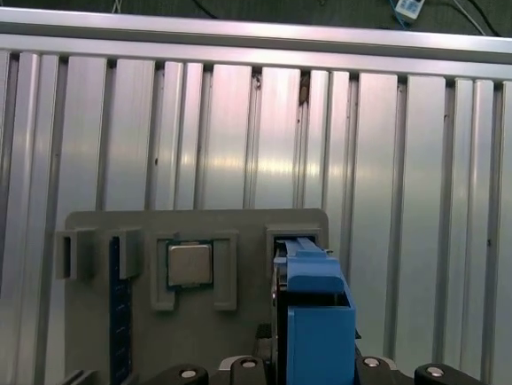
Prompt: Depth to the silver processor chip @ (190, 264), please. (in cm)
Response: That's 26.6 cm.

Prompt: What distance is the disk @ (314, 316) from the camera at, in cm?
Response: Close to 11.3 cm.

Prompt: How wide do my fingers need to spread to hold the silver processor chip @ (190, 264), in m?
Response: Probably around 0.033 m.

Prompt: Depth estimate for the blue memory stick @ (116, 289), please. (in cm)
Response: The depth is 25.3 cm.

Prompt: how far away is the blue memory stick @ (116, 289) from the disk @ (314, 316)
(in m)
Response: Just about 0.193 m.

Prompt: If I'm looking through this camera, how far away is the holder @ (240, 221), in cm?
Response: About 27.5 cm from the camera.

